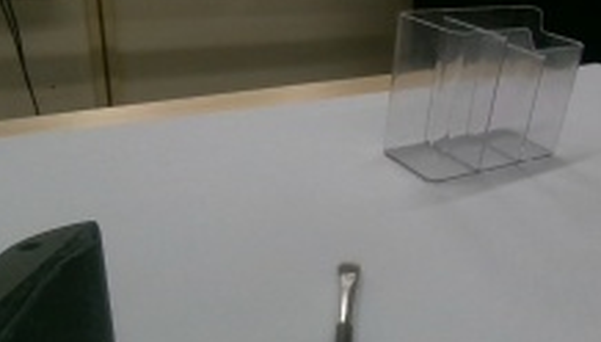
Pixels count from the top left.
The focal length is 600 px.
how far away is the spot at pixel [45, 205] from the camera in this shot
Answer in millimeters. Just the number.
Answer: 345
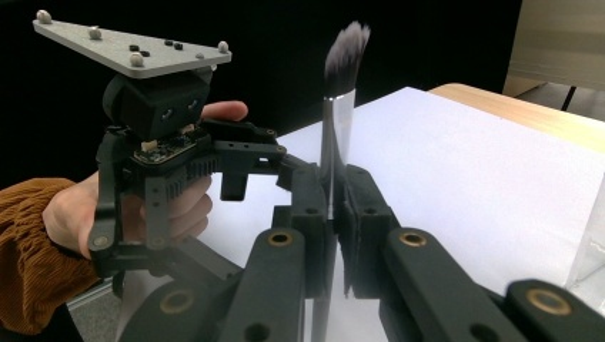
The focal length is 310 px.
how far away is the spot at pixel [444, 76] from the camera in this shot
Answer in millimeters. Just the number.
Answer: 1030
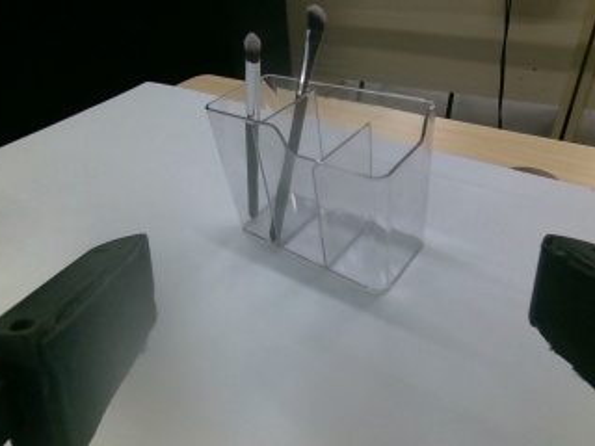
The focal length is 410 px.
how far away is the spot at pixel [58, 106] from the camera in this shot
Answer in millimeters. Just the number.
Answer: 828
